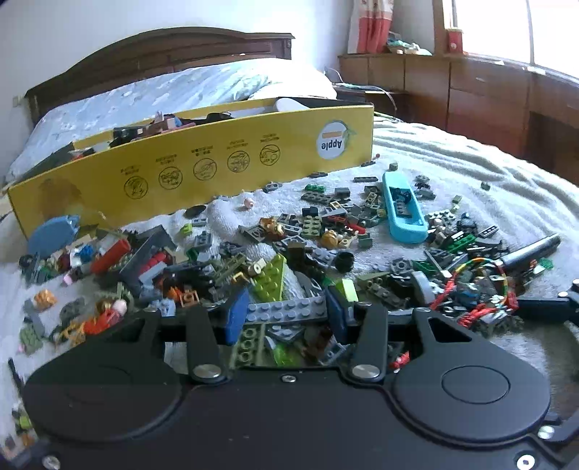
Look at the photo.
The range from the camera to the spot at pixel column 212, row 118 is 33.5 cm.
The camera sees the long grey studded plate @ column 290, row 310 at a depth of 14.3 cm.
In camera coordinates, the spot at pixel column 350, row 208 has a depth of 26.6 cm.
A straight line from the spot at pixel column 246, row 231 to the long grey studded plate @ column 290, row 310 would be 9.8 cm long.
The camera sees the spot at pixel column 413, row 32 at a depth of 160.5 cm.
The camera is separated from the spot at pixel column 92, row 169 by 22.1 cm.
